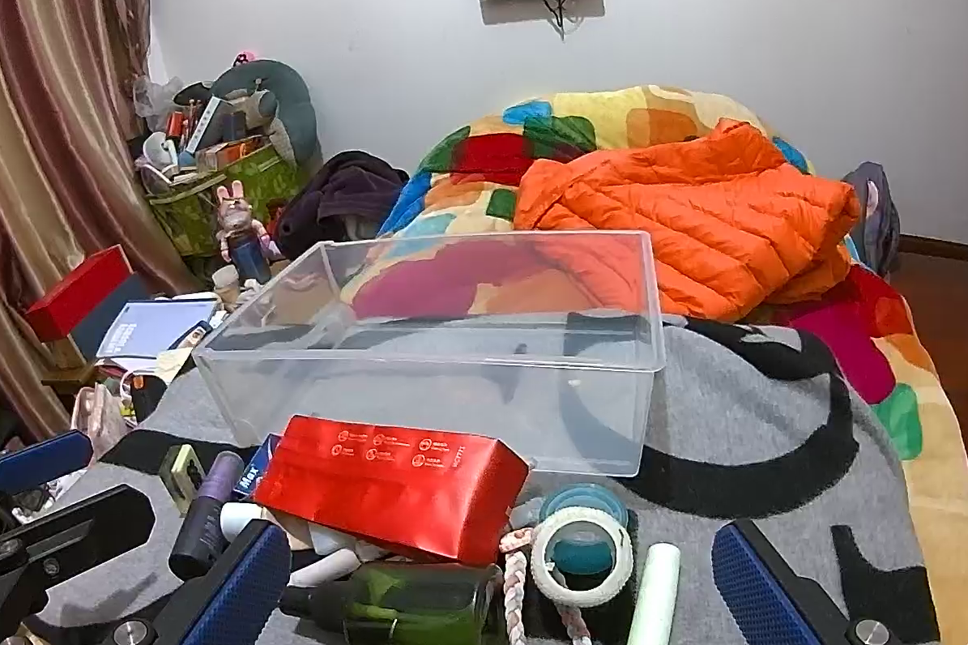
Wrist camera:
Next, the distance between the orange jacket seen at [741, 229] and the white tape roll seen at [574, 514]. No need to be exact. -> Around 47 cm
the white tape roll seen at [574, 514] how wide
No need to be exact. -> Around 4 cm
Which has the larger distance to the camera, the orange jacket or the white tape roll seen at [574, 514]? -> The orange jacket
